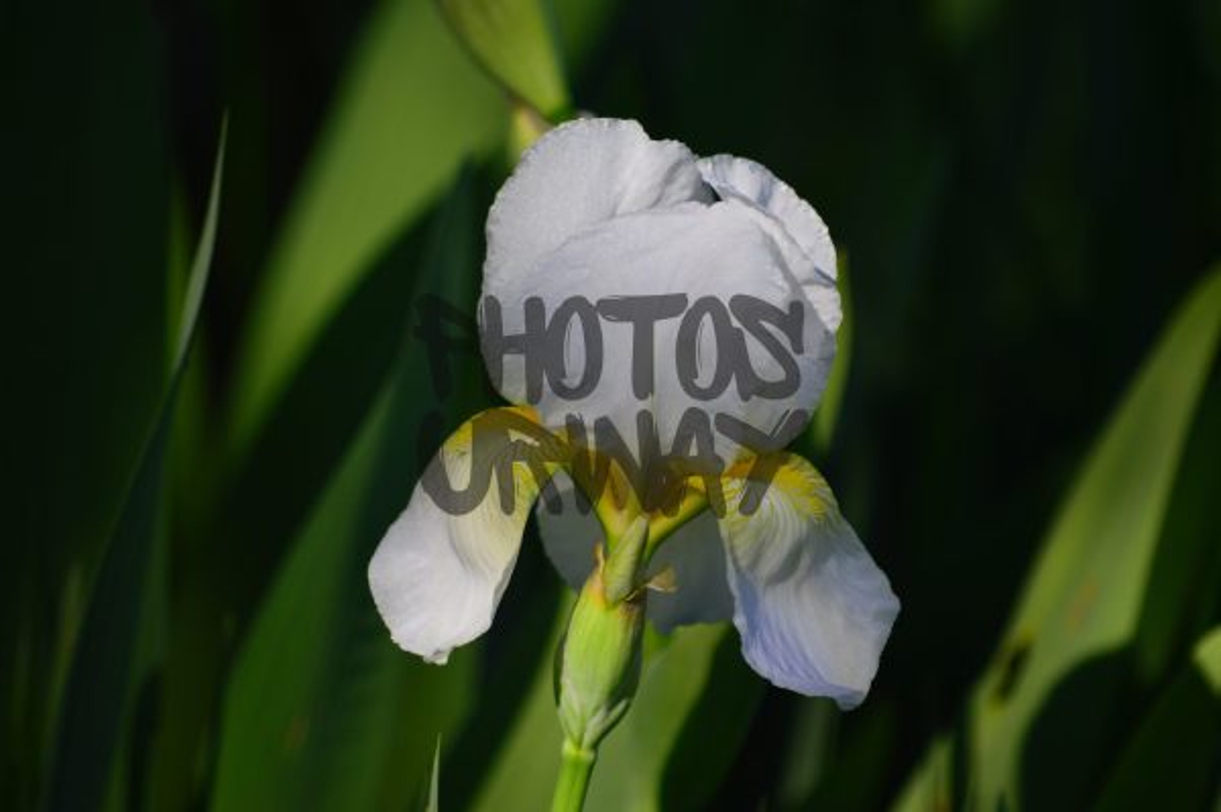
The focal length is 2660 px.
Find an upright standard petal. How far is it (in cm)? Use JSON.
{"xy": [680, 332], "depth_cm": 54.4}
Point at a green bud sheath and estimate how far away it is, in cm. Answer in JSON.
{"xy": [599, 664], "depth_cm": 55.2}
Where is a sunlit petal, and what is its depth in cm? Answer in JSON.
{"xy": [804, 587], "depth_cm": 56.1}
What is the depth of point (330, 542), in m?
0.710
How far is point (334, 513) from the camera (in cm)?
71.7
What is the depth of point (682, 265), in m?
0.538
